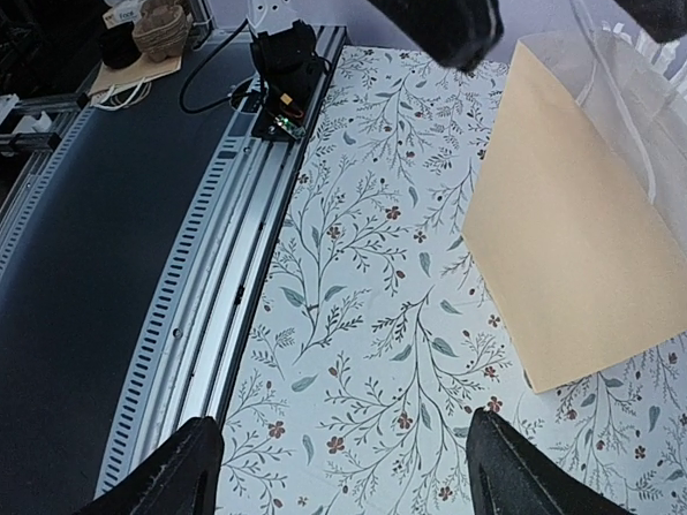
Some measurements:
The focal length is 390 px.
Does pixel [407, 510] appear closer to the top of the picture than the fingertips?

Nope.

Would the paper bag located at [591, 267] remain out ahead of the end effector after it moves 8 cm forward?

Yep

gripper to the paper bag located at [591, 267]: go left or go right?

Compared with the jaws, the paper bag located at [591, 267] is off to the right.

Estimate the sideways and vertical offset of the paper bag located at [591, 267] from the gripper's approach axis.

The sideways and vertical offset from the gripper's axis to the paper bag located at [591, 267] is 17.0 cm to the right and 2.7 cm down.

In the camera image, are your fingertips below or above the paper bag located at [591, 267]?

In the camera image, the fingertips are below the paper bag located at [591, 267].

